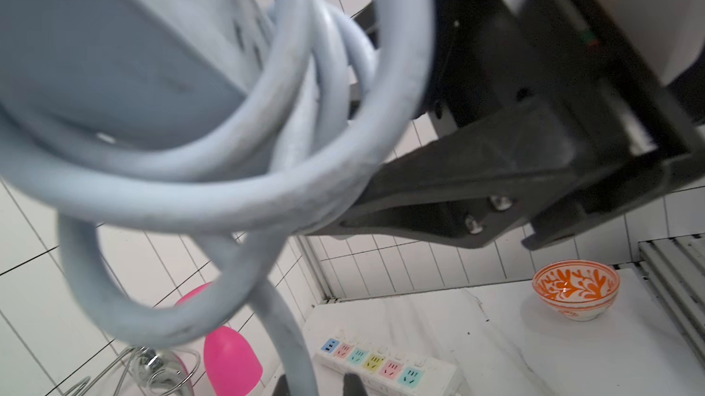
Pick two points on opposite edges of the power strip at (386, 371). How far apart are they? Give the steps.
Real size: about 7.6 cm
Opposite edges: (378, 390), (397, 348)
Size in pixels = sqrt((397 - 378)^2 + (390 - 348)^2) = 46 px
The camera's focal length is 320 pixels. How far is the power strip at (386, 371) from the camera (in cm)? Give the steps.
Distance = focal length * real size / size in pixels = 320 * 7.6 / 46 = 52.9 cm
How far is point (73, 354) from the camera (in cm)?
45.3
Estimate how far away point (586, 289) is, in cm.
53.0
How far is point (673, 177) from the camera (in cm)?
8.2
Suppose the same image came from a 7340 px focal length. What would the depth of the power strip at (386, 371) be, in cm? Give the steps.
Distance = focal length * real size / size in pixels = 7340 * 7.6 / 46 = 1212.7 cm
